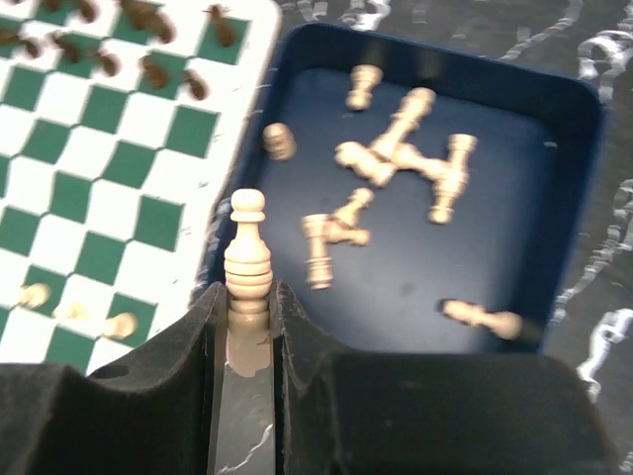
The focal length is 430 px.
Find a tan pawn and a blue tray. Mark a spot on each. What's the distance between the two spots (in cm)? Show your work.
Tan pawn: at (320, 277), depth ≈ 27.8 cm
Blue tray: at (487, 259), depth ≈ 27.7 cm
Offset across the image ≈ 10.9 cm
Depth offset = 27.8 − 27.7 = 0.1 cm
Total distance = √(offset across the image² + depth offset²) = √(10.9² + 0.1²) = 10.9 cm
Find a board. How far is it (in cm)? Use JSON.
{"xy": [41, 168], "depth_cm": 33.1}
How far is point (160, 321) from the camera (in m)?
0.305
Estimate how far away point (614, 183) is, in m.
0.273
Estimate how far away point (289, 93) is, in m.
0.306
